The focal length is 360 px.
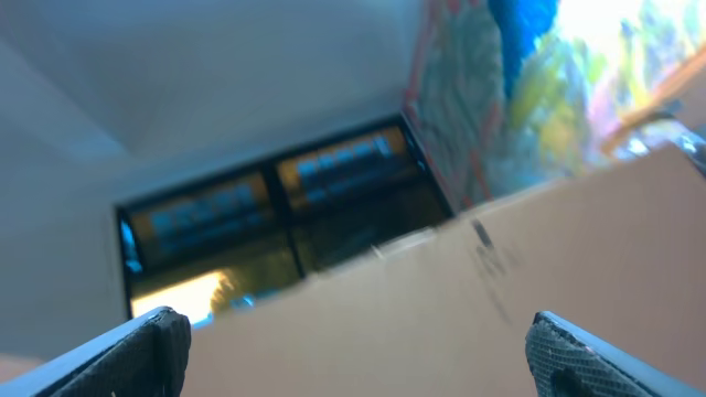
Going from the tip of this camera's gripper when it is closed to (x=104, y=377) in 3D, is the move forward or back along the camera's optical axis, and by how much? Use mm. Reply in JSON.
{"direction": "back", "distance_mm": 28}

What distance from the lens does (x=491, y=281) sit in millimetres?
741

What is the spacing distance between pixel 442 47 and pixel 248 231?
1556mm

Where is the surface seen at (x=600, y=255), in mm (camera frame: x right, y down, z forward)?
(512, 116, 736)

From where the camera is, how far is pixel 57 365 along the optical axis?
0.203ft

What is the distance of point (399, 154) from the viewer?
2.454 m

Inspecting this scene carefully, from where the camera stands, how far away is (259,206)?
7.647 feet

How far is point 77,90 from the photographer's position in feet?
4.788

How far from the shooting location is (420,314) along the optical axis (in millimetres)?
733

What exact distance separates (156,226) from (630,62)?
2.467m

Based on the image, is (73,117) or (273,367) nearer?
(273,367)

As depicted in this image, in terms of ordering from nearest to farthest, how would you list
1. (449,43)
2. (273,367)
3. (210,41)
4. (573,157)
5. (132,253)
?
(273,367)
(573,157)
(210,41)
(449,43)
(132,253)

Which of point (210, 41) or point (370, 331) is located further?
point (210, 41)

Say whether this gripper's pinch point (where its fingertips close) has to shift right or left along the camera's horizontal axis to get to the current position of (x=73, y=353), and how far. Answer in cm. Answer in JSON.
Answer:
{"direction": "left", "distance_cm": 5.2}

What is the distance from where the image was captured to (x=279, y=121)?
2.098 metres

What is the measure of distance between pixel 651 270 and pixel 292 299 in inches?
28.97

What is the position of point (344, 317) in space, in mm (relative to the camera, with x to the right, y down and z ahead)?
(-19, 245, 745)

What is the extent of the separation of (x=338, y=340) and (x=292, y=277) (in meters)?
1.542

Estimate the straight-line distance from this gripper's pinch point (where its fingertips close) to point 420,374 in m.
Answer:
0.689

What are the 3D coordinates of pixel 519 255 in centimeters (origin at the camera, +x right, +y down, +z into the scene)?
(34.8, 11.8, 75.4)

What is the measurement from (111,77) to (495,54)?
1590 millimetres

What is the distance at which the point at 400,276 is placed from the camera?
0.761m

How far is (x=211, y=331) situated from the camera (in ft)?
2.499

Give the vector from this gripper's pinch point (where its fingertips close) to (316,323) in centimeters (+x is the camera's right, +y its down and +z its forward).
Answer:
(-7.8, 22.6, 65.1)

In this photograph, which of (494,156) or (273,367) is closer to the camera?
(273,367)

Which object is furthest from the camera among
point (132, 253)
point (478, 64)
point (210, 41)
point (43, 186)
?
point (132, 253)

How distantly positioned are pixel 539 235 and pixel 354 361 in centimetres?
47.0
